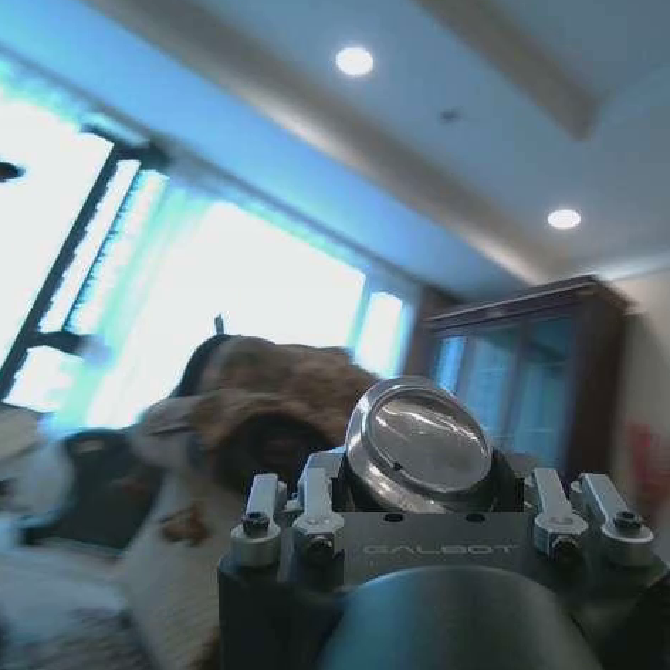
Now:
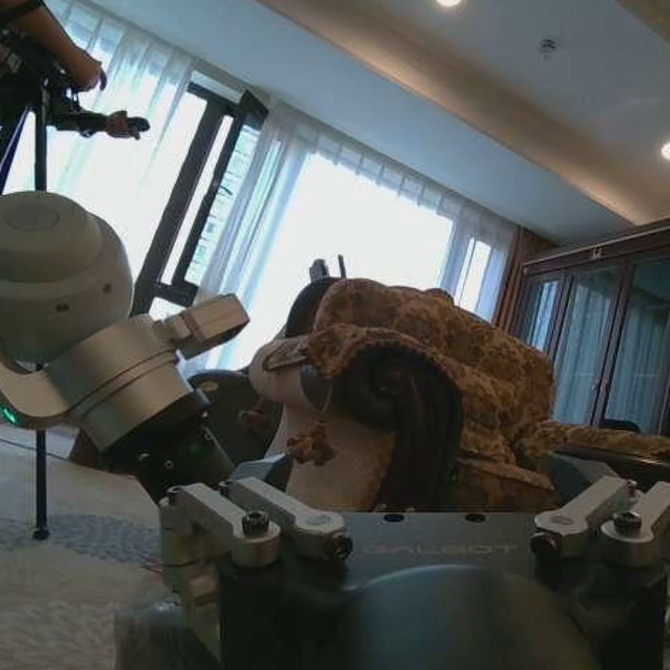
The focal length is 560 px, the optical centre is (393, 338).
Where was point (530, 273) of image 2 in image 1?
[434, 328]
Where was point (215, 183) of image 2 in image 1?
[114, 224]
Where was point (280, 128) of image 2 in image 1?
[185, 176]
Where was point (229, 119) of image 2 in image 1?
[134, 163]
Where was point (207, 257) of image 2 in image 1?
[99, 302]
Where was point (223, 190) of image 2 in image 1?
[121, 231]
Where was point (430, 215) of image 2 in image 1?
[339, 268]
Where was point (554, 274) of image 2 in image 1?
[456, 330]
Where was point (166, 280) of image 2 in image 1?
[45, 327]
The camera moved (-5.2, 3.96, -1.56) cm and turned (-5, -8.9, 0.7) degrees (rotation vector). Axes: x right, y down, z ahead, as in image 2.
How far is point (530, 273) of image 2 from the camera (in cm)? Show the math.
Same point in image 1: (434, 328)
Lens distortion: small
Without the rotation = (434, 328) rotated by (5, 8.9, -0.7) degrees = (523, 277)
Parallax in x = 523 - 530 = -7 px, too small to triangulate
Depth: about 442.7 cm
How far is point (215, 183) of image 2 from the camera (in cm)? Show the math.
Same point in image 1: (114, 224)
Lens distortion: small
Without the rotation = (114, 224) rotated by (5, 8.9, -0.7) degrees = (210, 184)
Parallax in x = 210 - 215 = -5 px, too small to triangulate
Depth: about 370.4 cm
